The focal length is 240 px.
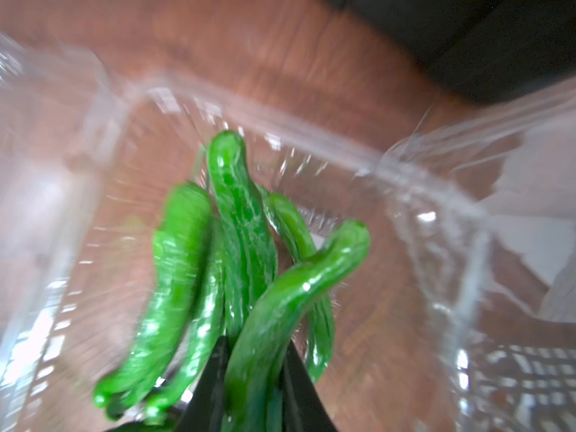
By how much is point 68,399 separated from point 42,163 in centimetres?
12.1

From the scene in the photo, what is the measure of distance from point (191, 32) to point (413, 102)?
127 mm

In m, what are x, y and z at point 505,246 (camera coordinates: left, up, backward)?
(-0.118, -0.016, -0.148)

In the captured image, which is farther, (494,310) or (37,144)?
(494,310)

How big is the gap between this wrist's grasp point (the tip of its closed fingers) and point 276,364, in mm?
25

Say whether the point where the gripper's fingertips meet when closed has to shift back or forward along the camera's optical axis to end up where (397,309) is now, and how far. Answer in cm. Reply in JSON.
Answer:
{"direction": "forward", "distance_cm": 4.6}

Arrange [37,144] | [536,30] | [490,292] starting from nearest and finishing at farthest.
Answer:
[536,30] < [37,144] < [490,292]

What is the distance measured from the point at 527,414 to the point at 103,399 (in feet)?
0.741

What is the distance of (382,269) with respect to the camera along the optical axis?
140 mm

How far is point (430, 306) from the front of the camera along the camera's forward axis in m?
0.143

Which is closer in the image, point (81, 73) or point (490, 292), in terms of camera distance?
point (81, 73)

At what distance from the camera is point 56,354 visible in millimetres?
118

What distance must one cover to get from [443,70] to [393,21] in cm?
3.4

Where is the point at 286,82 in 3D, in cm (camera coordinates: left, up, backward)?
(0.2, 6.9, -13.4)

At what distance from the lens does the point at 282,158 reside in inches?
5.25

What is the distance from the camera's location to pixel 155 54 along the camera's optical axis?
12.5 cm

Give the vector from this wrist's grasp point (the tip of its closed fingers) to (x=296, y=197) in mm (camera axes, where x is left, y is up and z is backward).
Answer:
(-15, 60, -39)

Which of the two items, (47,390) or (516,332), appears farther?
(516,332)

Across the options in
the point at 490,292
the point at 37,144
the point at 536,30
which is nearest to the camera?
the point at 536,30

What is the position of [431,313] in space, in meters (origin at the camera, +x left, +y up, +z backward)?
(-0.077, -0.050, -0.143)

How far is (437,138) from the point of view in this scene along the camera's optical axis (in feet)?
0.472

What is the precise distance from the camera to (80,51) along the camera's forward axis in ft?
0.392

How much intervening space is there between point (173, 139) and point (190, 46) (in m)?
0.049

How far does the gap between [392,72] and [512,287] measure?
128 mm

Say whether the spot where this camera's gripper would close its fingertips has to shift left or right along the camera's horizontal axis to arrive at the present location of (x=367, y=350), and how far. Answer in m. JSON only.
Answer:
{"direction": "right", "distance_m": 0.053}

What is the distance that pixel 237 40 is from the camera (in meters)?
0.130

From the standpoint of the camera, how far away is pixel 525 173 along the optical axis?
0.491 ft
